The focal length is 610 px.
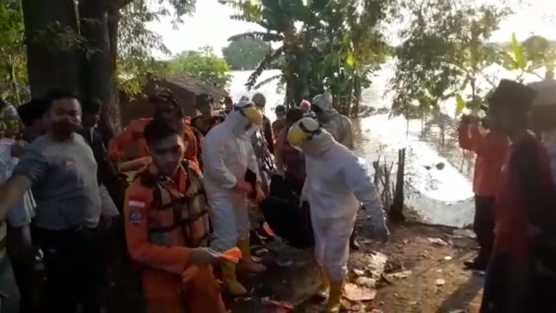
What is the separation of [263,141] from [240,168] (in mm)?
2351

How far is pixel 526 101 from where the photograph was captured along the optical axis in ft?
10.5

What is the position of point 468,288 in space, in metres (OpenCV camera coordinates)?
(1.93, 1.33, 6.20)

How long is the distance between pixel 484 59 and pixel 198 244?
11.3 m

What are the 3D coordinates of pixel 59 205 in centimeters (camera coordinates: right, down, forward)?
(-138, 31, 387)

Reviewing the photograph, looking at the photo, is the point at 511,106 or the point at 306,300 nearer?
the point at 511,106

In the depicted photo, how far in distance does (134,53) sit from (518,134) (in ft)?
30.6

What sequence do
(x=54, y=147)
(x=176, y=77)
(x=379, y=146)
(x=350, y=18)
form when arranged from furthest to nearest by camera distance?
(x=379, y=146), (x=176, y=77), (x=350, y=18), (x=54, y=147)

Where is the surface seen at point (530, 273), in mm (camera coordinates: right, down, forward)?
(1311, 605, 3180)

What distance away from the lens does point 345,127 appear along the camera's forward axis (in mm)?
7676

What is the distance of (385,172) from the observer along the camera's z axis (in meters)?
9.62

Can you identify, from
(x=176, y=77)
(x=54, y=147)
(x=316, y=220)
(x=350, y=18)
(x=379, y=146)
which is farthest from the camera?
(x=379, y=146)

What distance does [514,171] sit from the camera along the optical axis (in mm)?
3043

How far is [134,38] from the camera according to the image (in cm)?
1120

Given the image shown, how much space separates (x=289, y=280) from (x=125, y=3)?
491 cm

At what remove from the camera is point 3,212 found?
9.14 feet

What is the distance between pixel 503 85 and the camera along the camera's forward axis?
3287mm

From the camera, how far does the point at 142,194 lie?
3047 millimetres

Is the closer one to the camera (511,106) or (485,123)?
(511,106)

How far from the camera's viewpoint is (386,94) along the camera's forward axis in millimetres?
14977

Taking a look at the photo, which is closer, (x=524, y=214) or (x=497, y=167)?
(x=524, y=214)

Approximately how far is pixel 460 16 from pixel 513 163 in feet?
32.4

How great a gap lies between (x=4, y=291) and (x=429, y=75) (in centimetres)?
1103
